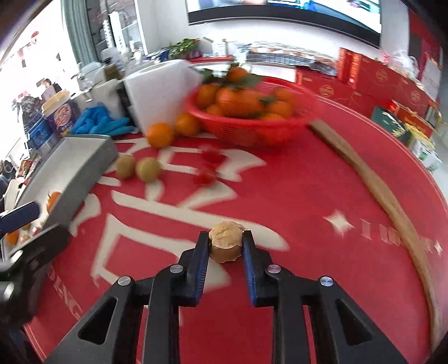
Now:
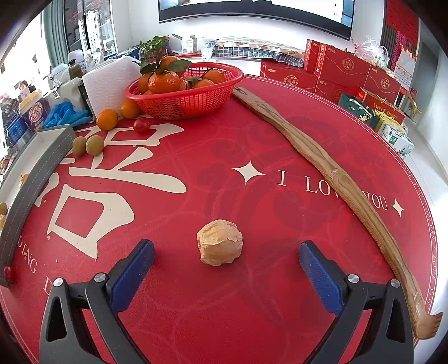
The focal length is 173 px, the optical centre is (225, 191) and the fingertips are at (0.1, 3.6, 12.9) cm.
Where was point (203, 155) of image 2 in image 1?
[297, 202]
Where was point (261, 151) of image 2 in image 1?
[347, 198]
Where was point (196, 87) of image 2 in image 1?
[277, 112]
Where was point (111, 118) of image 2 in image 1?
[167, 135]
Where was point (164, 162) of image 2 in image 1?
[254, 207]
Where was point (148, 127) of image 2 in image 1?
[218, 153]
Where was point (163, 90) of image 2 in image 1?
[238, 110]
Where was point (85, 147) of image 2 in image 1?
[136, 170]
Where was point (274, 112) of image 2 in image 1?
[349, 147]
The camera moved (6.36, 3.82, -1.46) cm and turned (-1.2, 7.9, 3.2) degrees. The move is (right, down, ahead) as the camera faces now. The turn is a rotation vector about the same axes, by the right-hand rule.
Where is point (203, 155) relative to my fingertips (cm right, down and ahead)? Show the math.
In image 1: (297, 202)
Lens distortion: small
Corrected for the turn = (297, 202) rotated by (1.2, -7.9, -3.2) degrees = (271, 195)
Shift in x = 271 - 203 = 68 px
Pixels from centre = 271 - 225 = 46 px
Depth = (focal length * move right - pixels from centre * move ahead) / shift = (173 * 6.36 - 46 * (-1.46)) / 68 = (1100.28 - (-67.16)) / 68 = 1167.44 / 68 = 17.2 cm
Right of the camera = (x - centre x) * depth / focal length = (203 - 225) * 17.2 / 173 = -2.2 cm
Down from the camera = (y - centre y) * depth / focal length = (155 - 191) * 17.2 / 173 = -3.6 cm
Offset = (right, down, depth) - fingertips = (-2.2, -3.6, 17.2) - (0.1, 3.6, 12.9) = (-2.3, -7.2, 4.3) cm
Would the fingertips close on that exact spot? no
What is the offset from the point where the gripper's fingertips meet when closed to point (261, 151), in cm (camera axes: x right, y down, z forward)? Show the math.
In image 1: (347, 198)
Lens distortion: too large to triangulate
Estimated depth: about 17.1 cm
Right of the camera: about 3.7 cm
Down from the camera: about -4.1 cm
Offset = (right, down, depth) - fingertips = (3.7, -4.1, 17.1) - (0.1, 3.6, 12.9) = (3.6, -7.7, 4.2) cm
Would the fingertips close on that exact spot? no
